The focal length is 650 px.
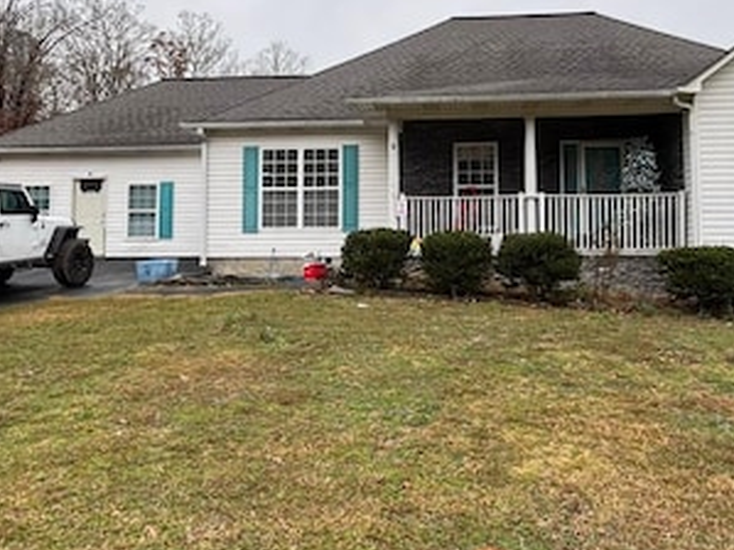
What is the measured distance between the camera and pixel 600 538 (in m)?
3.21

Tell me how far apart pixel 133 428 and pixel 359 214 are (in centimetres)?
926

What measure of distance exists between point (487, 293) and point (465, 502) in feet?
25.0

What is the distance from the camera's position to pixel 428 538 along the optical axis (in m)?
3.25

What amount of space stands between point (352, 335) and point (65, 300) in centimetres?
606

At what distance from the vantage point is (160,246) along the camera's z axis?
17.0 metres

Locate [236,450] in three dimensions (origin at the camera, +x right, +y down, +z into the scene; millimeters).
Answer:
(-823, 1118, 4510)

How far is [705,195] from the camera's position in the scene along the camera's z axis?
10626 millimetres

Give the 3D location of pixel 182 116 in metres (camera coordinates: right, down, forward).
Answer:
(-4.94, -4.43, 17.91)

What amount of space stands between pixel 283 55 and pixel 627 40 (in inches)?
1082

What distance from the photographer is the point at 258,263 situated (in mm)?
14225

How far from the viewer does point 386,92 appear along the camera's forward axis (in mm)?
13047

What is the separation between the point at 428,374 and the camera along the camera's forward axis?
20.6 ft

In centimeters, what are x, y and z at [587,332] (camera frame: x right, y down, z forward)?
(282, 69, 810)

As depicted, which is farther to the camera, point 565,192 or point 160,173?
point 160,173

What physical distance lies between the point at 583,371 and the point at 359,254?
224 inches

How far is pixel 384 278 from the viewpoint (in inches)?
451

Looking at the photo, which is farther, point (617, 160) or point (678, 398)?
point (617, 160)

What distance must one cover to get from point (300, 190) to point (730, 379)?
9.86 metres

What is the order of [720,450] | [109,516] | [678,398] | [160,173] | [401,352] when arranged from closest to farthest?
[109,516], [720,450], [678,398], [401,352], [160,173]

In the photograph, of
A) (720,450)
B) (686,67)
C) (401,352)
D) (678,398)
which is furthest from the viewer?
(686,67)

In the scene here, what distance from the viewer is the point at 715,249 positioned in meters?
9.41

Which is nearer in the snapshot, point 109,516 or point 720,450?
point 109,516
